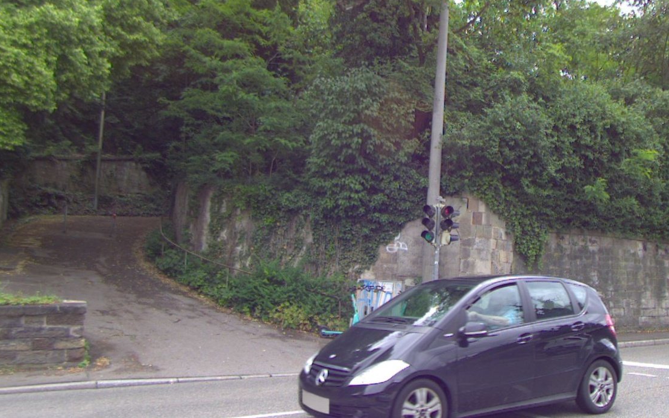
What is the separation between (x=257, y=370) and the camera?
9.84 m

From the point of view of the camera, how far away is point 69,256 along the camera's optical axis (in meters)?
17.9

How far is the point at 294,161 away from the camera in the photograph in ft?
65.5

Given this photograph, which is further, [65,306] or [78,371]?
[65,306]

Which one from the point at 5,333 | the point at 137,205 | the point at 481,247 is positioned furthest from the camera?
the point at 137,205

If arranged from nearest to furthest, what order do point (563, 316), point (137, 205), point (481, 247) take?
point (563, 316)
point (481, 247)
point (137, 205)

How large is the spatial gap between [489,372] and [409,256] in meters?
9.26

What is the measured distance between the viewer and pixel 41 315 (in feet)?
32.8

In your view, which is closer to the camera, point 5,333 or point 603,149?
point 5,333

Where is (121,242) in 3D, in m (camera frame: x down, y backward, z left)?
(1.14, -20.86, 7.17)

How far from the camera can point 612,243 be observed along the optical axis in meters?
17.6

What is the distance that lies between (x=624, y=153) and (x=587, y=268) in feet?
11.1

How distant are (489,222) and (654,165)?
681 cm

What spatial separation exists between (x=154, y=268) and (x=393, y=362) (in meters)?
13.0

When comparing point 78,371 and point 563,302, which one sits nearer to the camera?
point 563,302

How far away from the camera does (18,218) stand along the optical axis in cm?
2371

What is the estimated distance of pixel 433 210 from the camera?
44.6ft

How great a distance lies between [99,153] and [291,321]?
72.8 ft

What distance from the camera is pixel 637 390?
6.82 m

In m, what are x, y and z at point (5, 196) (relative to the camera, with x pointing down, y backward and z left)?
(-0.44, -27.85, 14.45)

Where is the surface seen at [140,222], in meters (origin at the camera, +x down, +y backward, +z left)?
(0.58, -25.25, 7.89)

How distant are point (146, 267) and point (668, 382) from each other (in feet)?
47.4

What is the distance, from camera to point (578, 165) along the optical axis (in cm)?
1628
